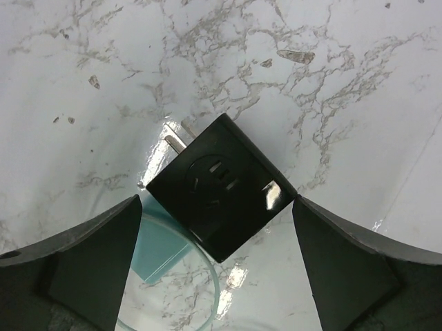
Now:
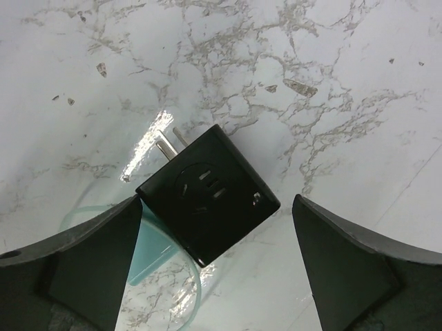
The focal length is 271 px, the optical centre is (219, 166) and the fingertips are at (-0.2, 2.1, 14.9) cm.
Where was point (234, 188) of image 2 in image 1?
[246, 178]
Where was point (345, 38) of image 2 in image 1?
out of view
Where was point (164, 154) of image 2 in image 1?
[173, 149]
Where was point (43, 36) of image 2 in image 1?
[32, 62]
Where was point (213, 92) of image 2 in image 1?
[208, 80]
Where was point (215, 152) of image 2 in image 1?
[223, 142]
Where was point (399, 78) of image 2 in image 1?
[400, 22]
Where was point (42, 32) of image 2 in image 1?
[30, 58]
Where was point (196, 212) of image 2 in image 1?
[209, 206]
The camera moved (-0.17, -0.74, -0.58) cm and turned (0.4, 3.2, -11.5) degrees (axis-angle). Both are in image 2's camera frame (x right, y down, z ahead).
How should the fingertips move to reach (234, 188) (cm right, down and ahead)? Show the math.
In image 1: (246, 178)
Lens distortion: small
Without the rotation = (246, 178) rotated by (-0.4, -3.2, 11.5) degrees = (228, 183)
Shift in x = 228 − 234 = -6 px, too small to triangulate
Estimated depth ≈ 14.8 cm
Right of the camera = (x − centre x) × depth / focal length = (234 − 219) × 14.8 / 271 = 0.8 cm
Down from the camera = (y − centre y) × depth / focal length = (188 − 166) × 14.8 / 271 = 1.2 cm
From the fingertips = (right, down, depth) − fingertips = (0.8, 1.2, 14.8) − (-0.2, 2.1, 14.9) = (1.0, -0.9, -0.1) cm
Is that point where the fingertips would close? maybe
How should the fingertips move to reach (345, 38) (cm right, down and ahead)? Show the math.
In image 1: out of view, so can't triangulate
Estimated depth ≈ 19.9 cm
Right of the camera ≈ 9.4 cm
Down from the camera ≈ -9.5 cm
From the fingertips = (right, down, depth) − fingertips = (9.4, -9.5, 19.9) − (-0.2, 2.1, 14.9) = (9.6, -11.6, 5.0) cm
Is that point where the fingertips would close? no
